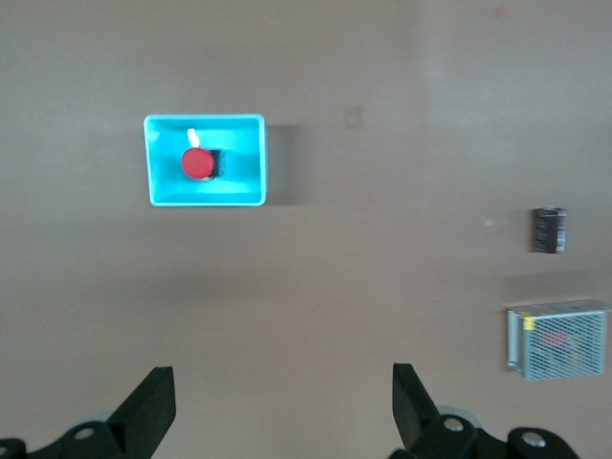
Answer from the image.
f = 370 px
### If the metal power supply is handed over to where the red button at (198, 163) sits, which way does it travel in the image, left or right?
left

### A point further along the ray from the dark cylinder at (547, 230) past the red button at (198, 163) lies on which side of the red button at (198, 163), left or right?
left

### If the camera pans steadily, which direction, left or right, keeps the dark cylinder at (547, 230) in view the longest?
right

